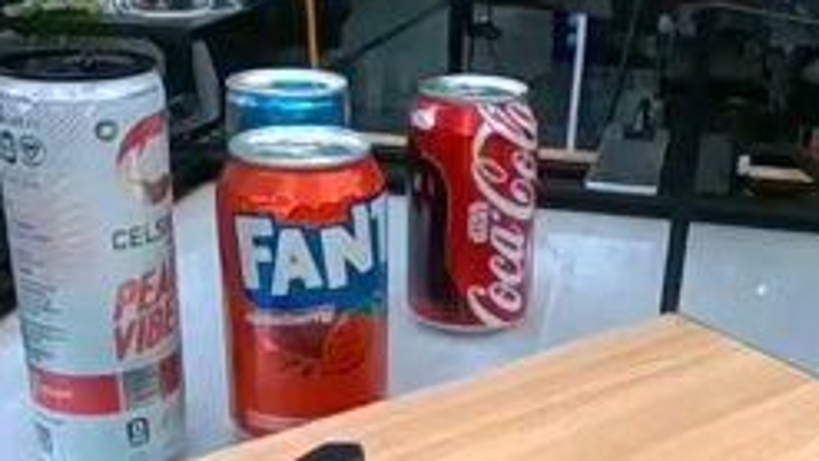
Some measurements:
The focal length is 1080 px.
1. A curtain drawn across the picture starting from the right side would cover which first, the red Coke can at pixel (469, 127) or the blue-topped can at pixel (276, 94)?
the red Coke can
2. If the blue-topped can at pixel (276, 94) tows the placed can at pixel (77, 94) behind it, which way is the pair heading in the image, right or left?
right
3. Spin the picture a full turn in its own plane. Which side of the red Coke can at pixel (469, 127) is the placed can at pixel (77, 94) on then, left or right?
left
